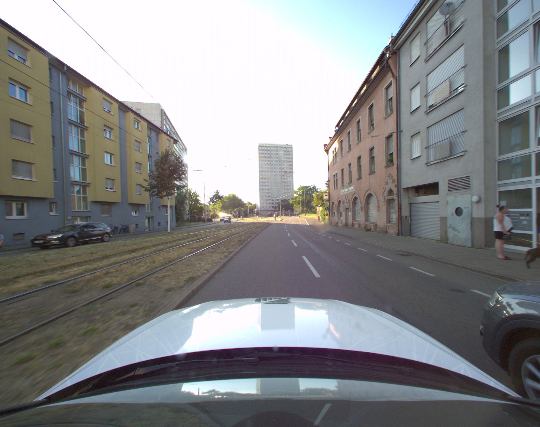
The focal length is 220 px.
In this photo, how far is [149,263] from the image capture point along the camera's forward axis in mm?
6425

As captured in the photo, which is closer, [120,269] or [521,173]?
[120,269]

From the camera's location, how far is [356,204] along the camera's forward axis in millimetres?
22889

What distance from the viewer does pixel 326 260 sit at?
7730 mm

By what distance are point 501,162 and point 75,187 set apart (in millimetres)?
29899

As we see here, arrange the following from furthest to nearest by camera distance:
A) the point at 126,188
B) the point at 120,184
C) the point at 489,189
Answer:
the point at 126,188 > the point at 120,184 > the point at 489,189

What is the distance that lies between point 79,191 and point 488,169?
30651 mm

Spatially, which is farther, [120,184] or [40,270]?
[120,184]

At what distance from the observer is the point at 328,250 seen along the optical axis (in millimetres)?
10123

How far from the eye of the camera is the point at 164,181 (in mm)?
19024

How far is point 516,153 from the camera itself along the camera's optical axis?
7.83m

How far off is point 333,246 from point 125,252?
9573 millimetres

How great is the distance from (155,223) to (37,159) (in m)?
17.0

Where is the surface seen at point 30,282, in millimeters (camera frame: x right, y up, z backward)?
(-5142, -1473, -4643)

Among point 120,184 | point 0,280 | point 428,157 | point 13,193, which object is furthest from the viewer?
point 120,184

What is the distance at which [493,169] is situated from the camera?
8575 millimetres

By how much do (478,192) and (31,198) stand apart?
27.8m

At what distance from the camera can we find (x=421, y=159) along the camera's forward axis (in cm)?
1207

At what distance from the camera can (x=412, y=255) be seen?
27.5 feet

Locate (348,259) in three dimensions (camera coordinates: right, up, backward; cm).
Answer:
(284, -164, -782)

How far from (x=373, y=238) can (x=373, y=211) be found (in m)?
5.49

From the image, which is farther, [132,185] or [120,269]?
[132,185]

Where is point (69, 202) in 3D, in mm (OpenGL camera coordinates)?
(-18028, 979, -19532)
